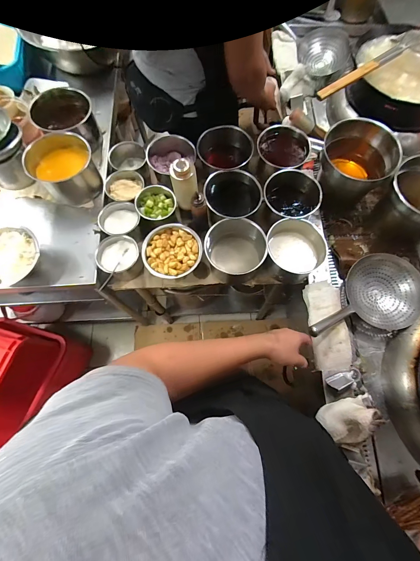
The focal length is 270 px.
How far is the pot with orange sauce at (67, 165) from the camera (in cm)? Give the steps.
Edge pixels: (23, 169), (97, 169)
Real span ≈ 21.4 cm
Apparent span = 97 − 23 = 74 px
Distance from the camera = focal length × real span ÷ apparent span = 270 × 21.4 ÷ 74 = 78.1 cm
